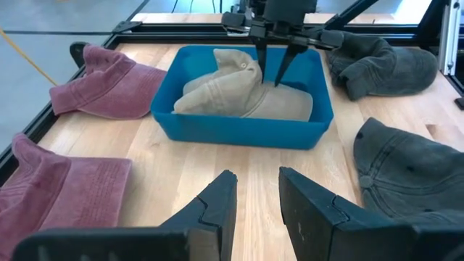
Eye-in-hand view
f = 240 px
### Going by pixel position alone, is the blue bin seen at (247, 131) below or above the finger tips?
In the picture, the blue bin seen at (247, 131) is above the finger tips.

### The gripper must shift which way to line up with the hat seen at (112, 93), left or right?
Left, as far as I can tell.

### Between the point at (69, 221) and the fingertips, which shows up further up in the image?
In the image, the fingertips appear further up.

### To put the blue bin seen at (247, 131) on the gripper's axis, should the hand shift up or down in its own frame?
You'd move down.

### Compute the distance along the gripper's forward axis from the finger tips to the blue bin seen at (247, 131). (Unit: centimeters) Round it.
Something like 21 cm.

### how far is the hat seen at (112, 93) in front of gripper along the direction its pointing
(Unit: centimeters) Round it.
29 cm along the approach axis.

